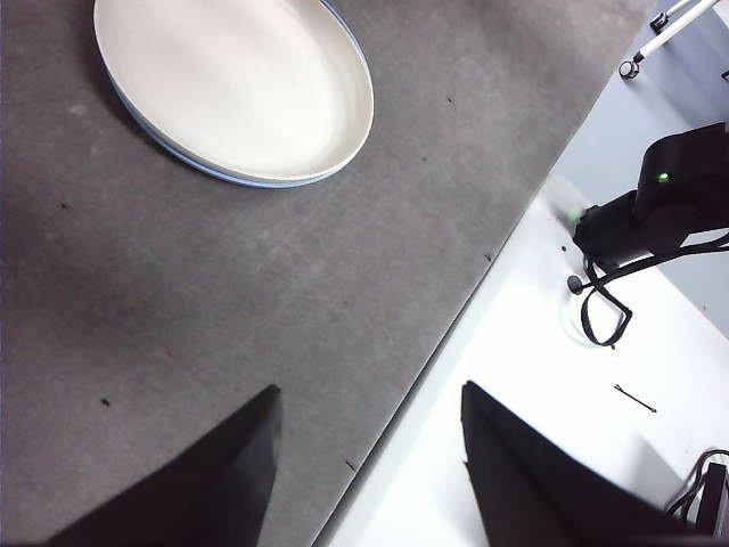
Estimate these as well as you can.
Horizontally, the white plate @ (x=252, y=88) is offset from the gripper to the left.
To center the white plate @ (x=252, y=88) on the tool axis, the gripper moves 9 centimeters to the left and 7 centimeters up.
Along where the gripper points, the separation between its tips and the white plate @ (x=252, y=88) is 32 centimeters.
